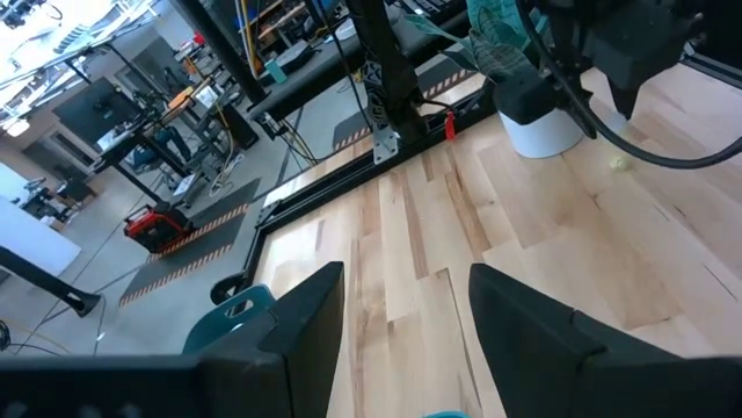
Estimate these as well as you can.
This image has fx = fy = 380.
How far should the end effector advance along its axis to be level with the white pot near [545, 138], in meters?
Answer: 0.376m
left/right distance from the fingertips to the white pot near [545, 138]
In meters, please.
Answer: 0.203m right
